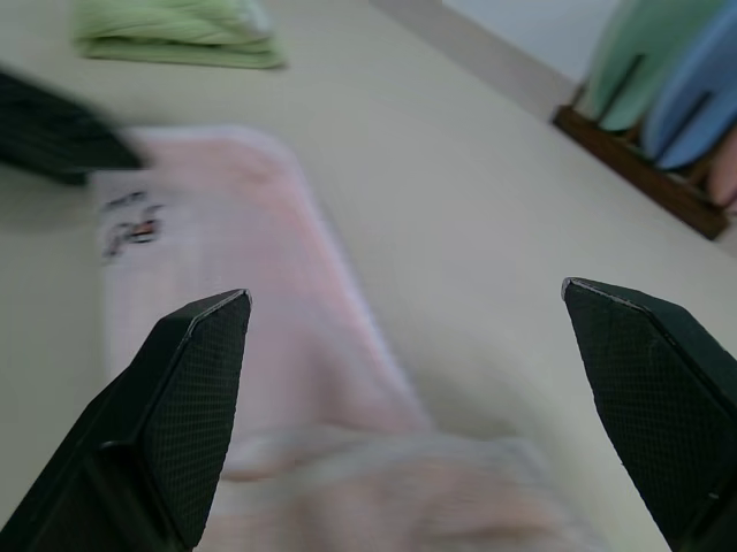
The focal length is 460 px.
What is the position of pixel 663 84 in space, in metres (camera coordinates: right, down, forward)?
(0.265, -0.170, 0.403)

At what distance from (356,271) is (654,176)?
0.341 meters

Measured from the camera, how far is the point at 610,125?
459 millimetres

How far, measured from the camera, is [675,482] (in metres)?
0.067

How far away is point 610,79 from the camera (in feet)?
1.528

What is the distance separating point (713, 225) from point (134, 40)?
1.668ft

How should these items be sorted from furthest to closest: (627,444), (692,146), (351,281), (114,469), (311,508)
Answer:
(692,146), (351,281), (311,508), (627,444), (114,469)

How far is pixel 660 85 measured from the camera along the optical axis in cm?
40.3

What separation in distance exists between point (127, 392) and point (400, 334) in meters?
0.169

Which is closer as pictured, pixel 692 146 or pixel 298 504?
pixel 298 504

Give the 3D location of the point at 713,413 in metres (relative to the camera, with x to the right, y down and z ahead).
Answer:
(0.046, 0.018, 0.060)

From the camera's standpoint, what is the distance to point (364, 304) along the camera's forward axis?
9.12 inches

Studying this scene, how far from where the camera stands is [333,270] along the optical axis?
24.4cm

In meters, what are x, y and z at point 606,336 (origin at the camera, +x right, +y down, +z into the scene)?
(0.045, 0.011, 0.086)

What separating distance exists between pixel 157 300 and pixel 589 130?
45.2 cm

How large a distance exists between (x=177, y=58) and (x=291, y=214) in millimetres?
220

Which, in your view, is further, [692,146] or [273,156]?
[692,146]

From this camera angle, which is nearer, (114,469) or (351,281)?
(114,469)

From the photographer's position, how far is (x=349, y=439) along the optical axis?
17.6 centimetres

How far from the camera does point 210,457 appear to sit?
77mm

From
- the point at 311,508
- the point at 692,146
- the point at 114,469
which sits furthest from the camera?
the point at 692,146

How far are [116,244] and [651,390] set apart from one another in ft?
0.746

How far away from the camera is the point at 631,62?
0.455 meters
